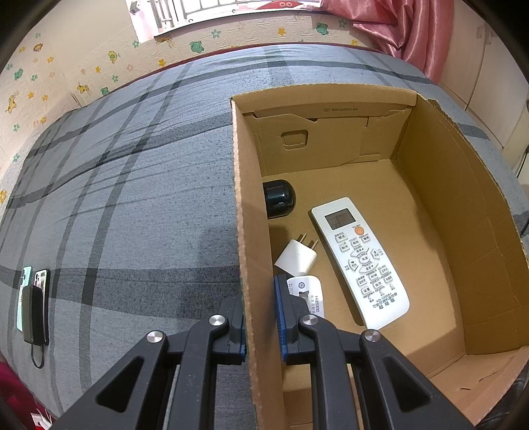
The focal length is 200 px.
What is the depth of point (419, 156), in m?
0.187
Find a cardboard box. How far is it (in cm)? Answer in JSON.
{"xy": [386, 148], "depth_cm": 22.4}
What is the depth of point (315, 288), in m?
0.134
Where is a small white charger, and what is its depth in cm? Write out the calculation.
Location: (296, 259)
Endpoints: (286, 246), (313, 263)
Span in the image = sqrt((313 - 286)**2 + (263 - 246)**2) = 32 px
Actual span ~ 2.8 cm
Distance from the camera = focal length * actual span / span in the image = 200 * 2.8 / 32 = 17.5 cm
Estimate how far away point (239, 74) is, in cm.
43.8
